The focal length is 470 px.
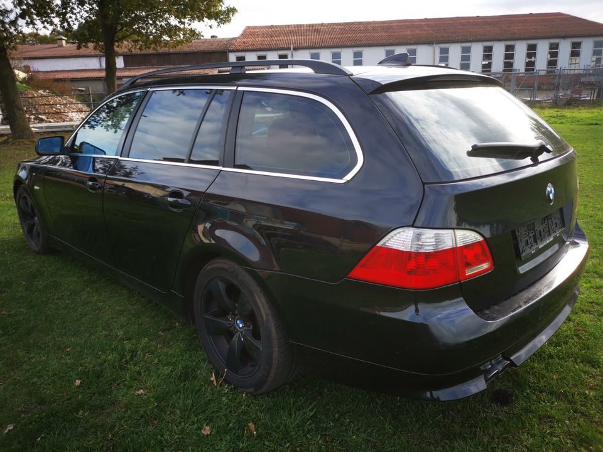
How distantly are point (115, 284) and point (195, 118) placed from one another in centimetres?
204

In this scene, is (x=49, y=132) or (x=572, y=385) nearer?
(x=572, y=385)

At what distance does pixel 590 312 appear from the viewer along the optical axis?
343cm

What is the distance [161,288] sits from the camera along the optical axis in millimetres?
3115

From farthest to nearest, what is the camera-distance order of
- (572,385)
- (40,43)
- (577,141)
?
(40,43), (577,141), (572,385)

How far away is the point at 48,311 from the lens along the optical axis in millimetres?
3734

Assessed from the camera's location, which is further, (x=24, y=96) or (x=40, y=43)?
(x=24, y=96)

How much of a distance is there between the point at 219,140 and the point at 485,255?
156 cm

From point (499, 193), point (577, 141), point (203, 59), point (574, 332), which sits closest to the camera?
point (499, 193)

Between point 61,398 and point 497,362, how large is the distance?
7.66 ft

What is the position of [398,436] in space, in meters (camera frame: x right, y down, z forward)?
(0.48, 1.03, 2.31)

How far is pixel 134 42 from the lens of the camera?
1872 centimetres

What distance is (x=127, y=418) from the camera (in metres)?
2.51

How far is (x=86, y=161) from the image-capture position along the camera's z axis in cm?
372

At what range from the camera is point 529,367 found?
2.80 m

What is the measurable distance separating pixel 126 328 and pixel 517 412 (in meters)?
2.59

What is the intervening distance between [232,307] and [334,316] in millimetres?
752

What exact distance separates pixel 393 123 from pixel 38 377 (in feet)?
8.41

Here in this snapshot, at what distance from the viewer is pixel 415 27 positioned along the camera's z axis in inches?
1807

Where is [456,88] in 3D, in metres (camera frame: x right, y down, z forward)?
(0.83, -0.74, 2.54)

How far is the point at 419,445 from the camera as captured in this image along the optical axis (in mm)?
2250

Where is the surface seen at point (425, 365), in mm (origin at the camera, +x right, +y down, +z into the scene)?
(503, 564, 1914)

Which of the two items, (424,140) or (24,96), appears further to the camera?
(24,96)
